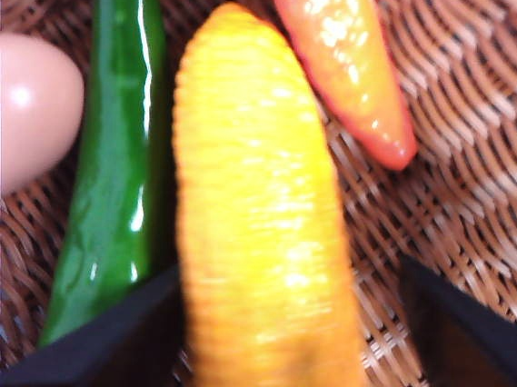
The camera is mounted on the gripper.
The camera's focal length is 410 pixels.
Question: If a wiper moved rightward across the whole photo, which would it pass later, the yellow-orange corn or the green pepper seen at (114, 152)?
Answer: the yellow-orange corn

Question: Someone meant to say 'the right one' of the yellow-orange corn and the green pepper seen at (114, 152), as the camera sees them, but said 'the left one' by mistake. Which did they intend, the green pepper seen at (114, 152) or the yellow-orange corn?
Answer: the yellow-orange corn

